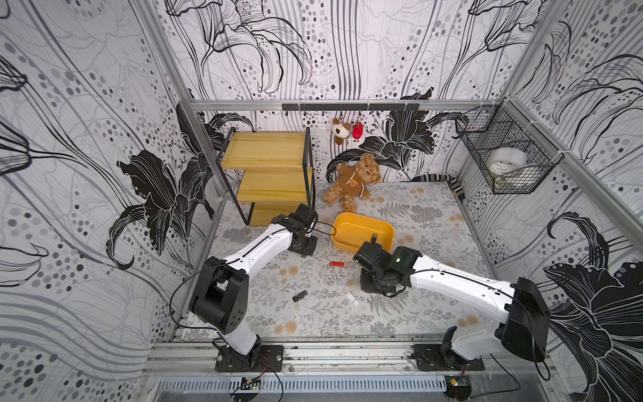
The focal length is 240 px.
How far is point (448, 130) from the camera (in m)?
1.055
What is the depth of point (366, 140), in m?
1.091
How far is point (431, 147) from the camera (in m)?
1.122
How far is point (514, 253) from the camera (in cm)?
90.0
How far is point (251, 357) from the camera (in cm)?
65.9
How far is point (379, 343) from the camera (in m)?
0.784
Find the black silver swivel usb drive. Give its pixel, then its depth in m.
(303, 293), 0.882 m
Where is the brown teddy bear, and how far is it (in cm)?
(354, 182), 112.2 cm
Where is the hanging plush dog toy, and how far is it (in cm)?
(341, 131), 96.2 cm
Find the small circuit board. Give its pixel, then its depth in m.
(245, 383), 0.728 m
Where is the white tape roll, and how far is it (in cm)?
(504, 159), 72.9 cm
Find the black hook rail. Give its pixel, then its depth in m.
(285, 107), 0.919 m
